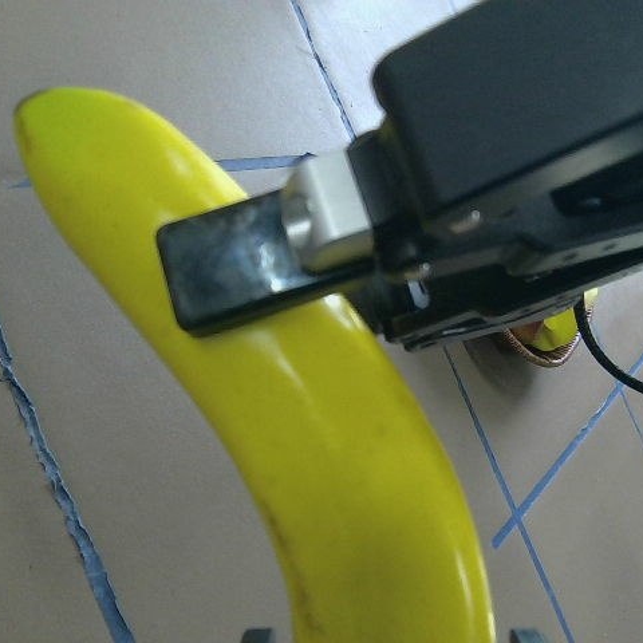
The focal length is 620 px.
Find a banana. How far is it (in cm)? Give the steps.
Position in the image: (334, 448)
Endpoints: (198, 405), (354, 314)
Size in pixels = √((354 − 198)² + (405 − 314)²) = 181 px
Physical size ≈ 4.3 cm
Distance = focal length × physical size / size in pixels = 620 × 4.3 / 181 = 14.7 cm
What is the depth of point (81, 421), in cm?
34.5
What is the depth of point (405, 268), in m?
0.119
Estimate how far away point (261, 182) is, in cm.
51.4
